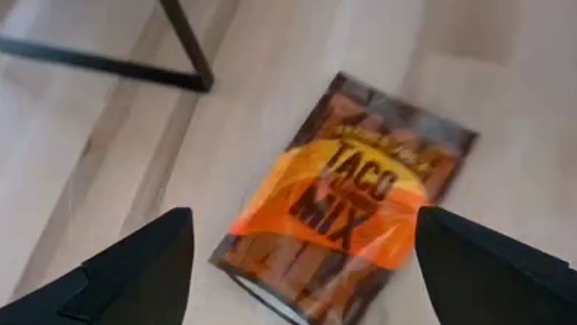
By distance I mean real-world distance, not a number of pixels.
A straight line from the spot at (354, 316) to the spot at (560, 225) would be 4.1 inches long.
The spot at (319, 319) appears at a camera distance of 7.7 inches.
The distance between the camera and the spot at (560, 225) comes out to 8.8 inches.
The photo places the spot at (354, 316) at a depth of 8.0 inches.
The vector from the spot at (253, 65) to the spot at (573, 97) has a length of 6.7 inches.
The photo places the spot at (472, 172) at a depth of 9.4 inches.
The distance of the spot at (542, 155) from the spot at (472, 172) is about 1.4 inches.
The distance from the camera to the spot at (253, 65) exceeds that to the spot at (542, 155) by 1.7 inches.
